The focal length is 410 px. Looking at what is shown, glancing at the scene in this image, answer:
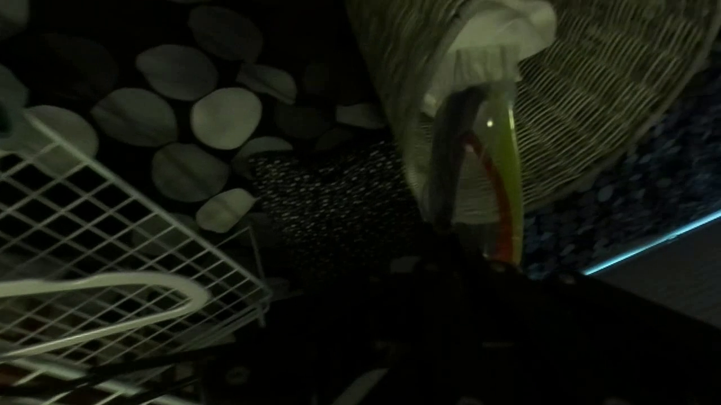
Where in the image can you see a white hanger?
(113, 279)

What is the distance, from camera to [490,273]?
0.405 ft
